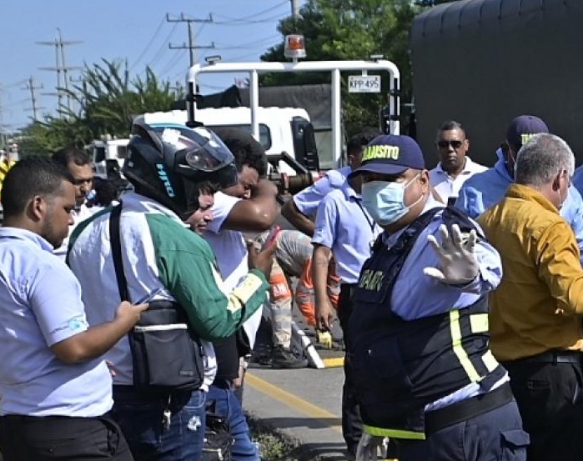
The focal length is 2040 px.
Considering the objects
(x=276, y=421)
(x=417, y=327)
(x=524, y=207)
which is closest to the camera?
(x=417, y=327)

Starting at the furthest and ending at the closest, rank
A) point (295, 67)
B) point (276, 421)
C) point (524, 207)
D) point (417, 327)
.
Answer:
point (295, 67)
point (276, 421)
point (524, 207)
point (417, 327)

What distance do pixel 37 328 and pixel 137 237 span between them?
1.42ft

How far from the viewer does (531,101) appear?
788 inches

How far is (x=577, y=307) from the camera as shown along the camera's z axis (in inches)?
300

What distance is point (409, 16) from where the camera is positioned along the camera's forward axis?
76922 millimetres

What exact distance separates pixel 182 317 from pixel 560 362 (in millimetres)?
2192

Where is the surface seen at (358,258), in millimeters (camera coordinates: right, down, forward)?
(398, 164, 12147)

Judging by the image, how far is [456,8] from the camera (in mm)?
22884

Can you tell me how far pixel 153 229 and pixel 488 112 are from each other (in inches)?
603

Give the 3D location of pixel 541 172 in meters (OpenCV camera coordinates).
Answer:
(0.99, -0.23, 8.07)

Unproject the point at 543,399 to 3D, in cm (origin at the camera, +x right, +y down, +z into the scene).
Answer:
(101, 68, 819)

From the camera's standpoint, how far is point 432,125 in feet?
78.7

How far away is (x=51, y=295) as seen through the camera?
20.5 feet

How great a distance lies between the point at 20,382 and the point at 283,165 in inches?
986

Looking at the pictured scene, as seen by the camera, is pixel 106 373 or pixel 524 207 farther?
pixel 524 207

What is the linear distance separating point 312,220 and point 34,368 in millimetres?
8153

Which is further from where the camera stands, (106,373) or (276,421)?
(276,421)

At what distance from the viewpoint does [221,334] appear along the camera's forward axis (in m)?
6.63

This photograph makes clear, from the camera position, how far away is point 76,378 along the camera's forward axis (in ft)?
21.1

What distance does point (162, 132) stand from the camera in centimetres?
681

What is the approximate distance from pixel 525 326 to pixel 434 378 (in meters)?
1.77

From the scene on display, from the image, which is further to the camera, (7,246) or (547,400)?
(547,400)
